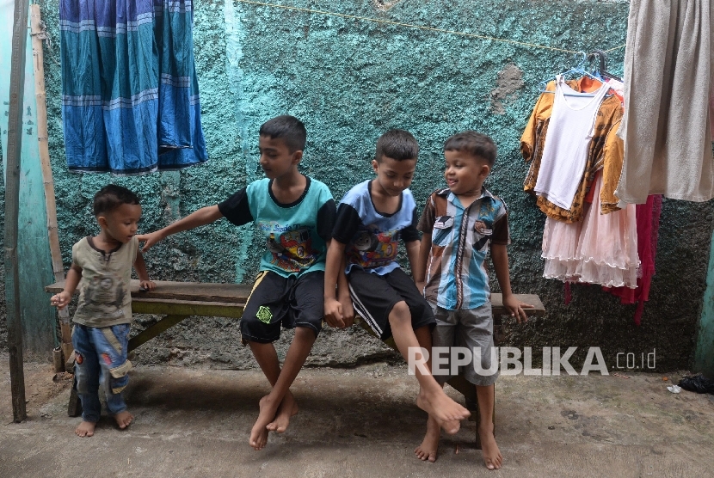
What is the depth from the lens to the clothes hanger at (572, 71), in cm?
335.7
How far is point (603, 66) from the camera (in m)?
3.250
